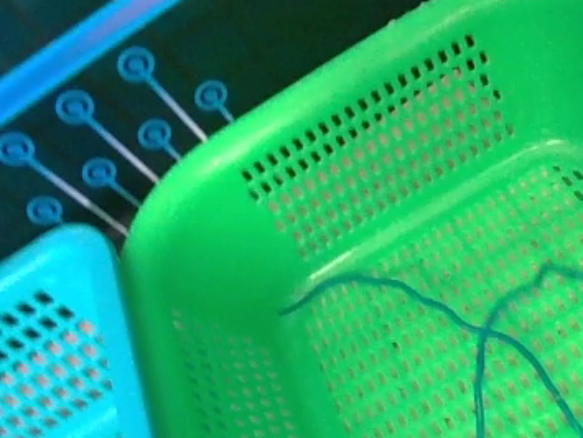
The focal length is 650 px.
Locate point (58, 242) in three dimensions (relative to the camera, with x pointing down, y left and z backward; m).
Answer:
(0.011, 0.104, -0.304)

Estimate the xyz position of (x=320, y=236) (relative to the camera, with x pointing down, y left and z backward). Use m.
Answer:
(0.010, -0.016, -0.354)

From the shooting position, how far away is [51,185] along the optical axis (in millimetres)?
358

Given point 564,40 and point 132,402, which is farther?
point 564,40

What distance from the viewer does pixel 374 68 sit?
29.9cm

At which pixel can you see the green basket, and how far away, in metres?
[336, 65], 0.301 metres

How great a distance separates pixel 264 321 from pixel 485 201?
0.136m

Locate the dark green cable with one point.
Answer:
(481, 381)

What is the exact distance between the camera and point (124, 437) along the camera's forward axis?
9.28 inches

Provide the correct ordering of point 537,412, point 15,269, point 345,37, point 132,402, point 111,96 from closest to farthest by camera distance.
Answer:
point 132,402 → point 537,412 → point 15,269 → point 111,96 → point 345,37

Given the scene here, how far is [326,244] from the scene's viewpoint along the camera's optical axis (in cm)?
35.8

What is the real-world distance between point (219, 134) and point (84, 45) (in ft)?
0.237

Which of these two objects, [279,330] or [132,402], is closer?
[132,402]

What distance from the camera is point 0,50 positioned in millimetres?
302

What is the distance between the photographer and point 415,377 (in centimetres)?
30.9

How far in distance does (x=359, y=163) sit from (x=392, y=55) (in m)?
0.059

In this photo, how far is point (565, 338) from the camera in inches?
11.24

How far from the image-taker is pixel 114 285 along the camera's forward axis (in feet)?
0.904

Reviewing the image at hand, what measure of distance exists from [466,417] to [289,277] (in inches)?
4.88
